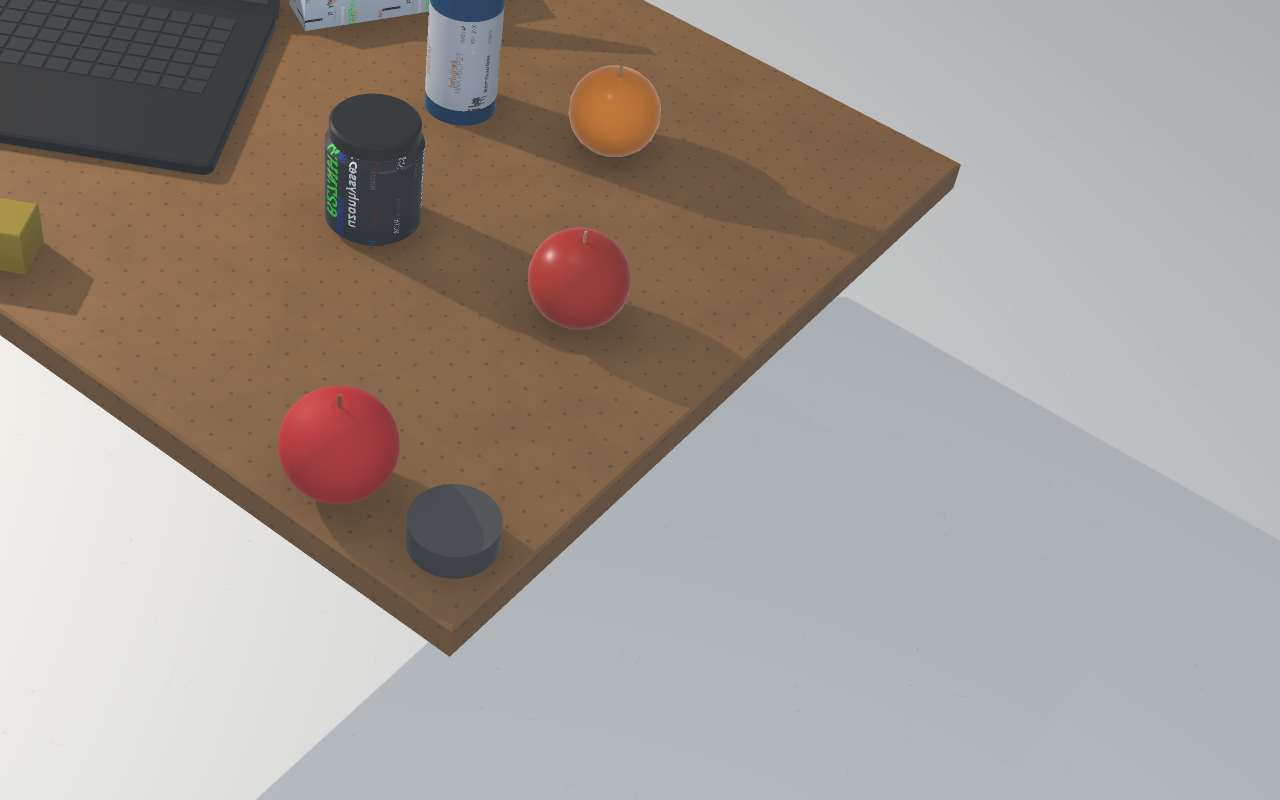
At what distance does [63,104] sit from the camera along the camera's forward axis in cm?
139.1

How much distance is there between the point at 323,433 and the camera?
1102mm

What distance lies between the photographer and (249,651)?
1922mm

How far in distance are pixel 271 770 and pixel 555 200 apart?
762 mm

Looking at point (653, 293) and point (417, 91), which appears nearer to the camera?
point (653, 293)

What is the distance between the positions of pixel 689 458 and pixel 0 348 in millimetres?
889

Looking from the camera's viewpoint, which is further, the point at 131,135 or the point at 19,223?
the point at 131,135

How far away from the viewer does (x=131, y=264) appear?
128.7 centimetres

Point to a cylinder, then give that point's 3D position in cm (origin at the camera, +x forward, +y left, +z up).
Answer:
(453,531), at (111.8, 12.1, -8.5)

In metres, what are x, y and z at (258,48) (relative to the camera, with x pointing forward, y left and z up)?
(1.478, 0.327, 0.301)

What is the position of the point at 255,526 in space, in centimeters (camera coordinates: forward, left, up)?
(204.8, 45.6, -15.0)

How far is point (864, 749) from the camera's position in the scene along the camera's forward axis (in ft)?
6.353

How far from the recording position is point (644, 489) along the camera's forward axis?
2169mm

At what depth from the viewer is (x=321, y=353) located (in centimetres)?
124.8

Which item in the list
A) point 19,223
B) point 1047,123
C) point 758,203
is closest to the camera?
point 19,223

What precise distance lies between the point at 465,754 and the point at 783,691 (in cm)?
37.4

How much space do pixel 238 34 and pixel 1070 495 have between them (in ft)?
4.168

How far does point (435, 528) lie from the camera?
1118mm
